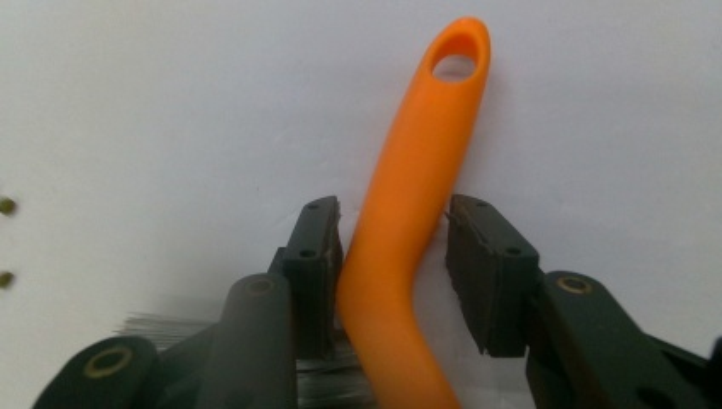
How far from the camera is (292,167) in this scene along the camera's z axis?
0.415ft

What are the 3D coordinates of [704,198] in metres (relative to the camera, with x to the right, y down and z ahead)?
(0.105, -0.002, 0.112)

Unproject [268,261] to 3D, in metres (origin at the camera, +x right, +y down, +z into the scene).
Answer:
(-0.028, 0.018, 0.112)

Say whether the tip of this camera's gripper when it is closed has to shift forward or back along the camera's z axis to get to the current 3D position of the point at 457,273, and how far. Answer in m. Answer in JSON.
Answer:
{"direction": "back", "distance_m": 0.025}

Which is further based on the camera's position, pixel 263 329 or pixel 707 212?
pixel 707 212

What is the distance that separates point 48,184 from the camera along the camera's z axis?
13.0 cm

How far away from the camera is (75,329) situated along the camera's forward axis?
108mm

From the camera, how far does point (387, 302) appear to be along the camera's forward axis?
8.1 cm

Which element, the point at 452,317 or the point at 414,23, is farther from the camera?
the point at 414,23

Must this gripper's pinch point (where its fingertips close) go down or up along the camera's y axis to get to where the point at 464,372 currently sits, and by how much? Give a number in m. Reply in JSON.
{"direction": "down", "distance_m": 0.038}

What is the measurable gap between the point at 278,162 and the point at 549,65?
0.107m

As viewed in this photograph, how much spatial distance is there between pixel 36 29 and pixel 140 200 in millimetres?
115

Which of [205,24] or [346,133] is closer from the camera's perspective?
[346,133]

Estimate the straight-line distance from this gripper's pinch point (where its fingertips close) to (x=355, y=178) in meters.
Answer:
0.021

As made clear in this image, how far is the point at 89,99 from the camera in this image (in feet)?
0.482

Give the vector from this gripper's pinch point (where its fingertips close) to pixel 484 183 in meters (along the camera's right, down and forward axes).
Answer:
(0.031, -0.013, 0.007)

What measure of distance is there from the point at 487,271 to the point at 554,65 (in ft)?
0.344

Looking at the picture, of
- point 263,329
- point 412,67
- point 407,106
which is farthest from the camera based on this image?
point 412,67

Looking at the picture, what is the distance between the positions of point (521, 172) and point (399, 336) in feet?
0.237

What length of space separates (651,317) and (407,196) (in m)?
0.075

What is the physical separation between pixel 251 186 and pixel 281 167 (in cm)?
1.2

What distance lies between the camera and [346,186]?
0.122m

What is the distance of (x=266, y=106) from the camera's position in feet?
0.457

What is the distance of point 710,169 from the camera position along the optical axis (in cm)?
11.6

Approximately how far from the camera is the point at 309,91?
14.1 centimetres

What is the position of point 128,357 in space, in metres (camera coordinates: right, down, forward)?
(-0.035, 0.023, 0.055)

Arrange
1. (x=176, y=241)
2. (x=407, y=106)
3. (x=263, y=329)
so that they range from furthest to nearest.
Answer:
(x=176, y=241) > (x=407, y=106) > (x=263, y=329)
